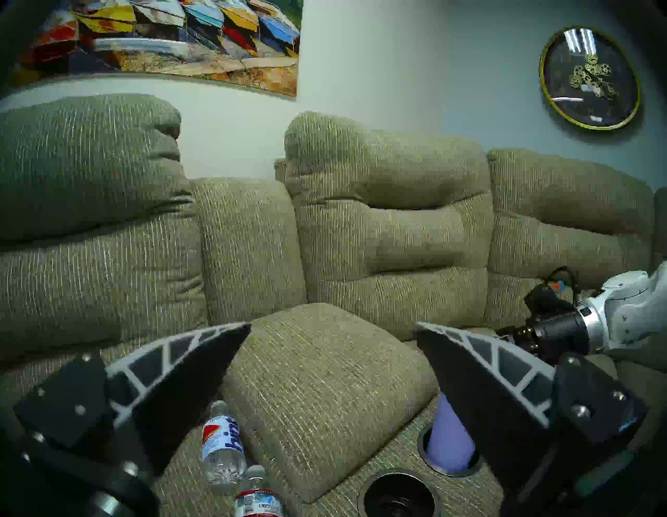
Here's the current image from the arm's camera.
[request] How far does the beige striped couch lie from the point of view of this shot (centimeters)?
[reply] 70.1
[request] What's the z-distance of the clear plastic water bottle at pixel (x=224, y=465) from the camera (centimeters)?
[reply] 31.9
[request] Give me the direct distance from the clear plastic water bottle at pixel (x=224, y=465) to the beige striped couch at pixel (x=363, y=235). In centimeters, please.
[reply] 58.1
